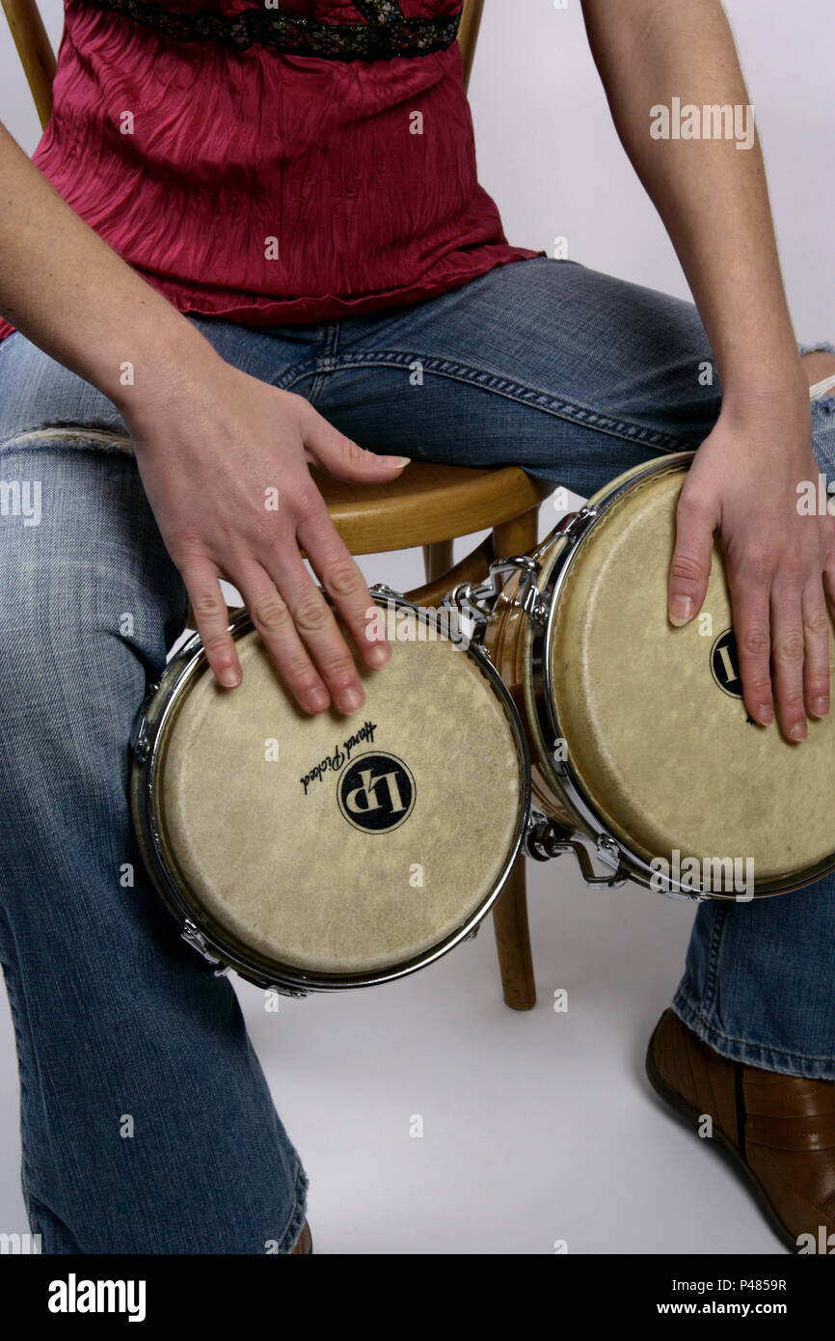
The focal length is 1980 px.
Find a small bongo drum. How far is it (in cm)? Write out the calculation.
Pixel: (333, 808)
Endpoints: (144, 849), (525, 764)
Size in pixels = √((525 - 144)² + (849 - 764)²) = 390 px
Actual size ≈ 19.0 cm
Depth = focal length · actual size / size in pixels = 1980 · 19.0 / 390 = 96.5 cm
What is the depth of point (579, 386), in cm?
114.5
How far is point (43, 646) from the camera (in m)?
0.931
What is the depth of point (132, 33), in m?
1.102
